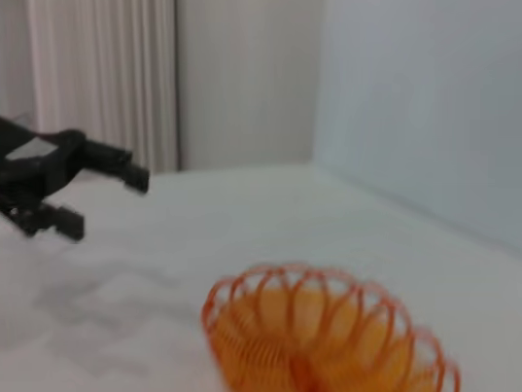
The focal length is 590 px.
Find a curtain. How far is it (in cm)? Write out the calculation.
Location: (101, 61)
Opposite edges: (33, 69), (175, 66)
Apparent size = √((175 − 33)² + (69 − 66)²) = 142 px
Real size ≈ 34.4 cm
Distance = focal length × real size / apparent size = 590 × 34.4 / 142 = 142.9 cm
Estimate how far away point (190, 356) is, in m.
0.398
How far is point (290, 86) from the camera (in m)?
1.047
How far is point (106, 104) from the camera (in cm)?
150.2
